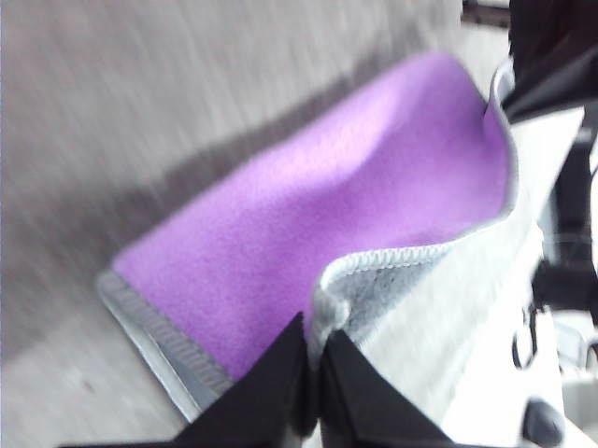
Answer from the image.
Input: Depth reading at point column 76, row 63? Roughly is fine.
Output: ~0.13 meters
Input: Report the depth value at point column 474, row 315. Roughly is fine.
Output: ~0.39 meters
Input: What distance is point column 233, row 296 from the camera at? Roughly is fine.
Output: ~0.16 meters
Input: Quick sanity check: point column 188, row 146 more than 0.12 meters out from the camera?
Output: yes
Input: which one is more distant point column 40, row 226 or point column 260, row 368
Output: point column 40, row 226
